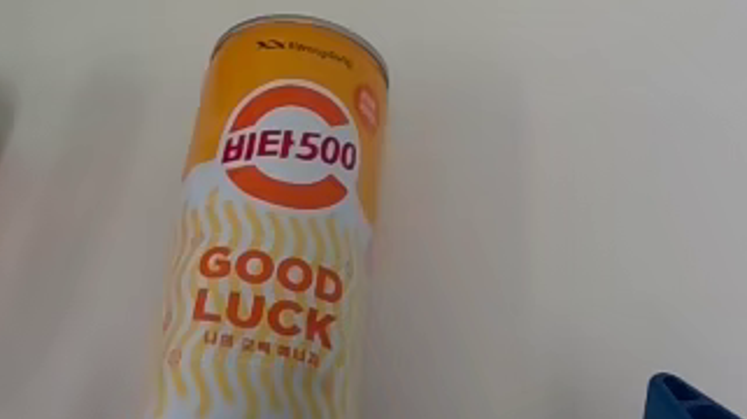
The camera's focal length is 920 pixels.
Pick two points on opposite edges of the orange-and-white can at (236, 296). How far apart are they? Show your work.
True span ≈ 4.6 cm
Endpoints: (165, 290), (364, 308)
Apparent span = √((364 − 165)² + (308 − 290)²) = 200 px
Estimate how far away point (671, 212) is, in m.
0.27
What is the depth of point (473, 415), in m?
0.23
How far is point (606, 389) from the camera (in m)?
0.24
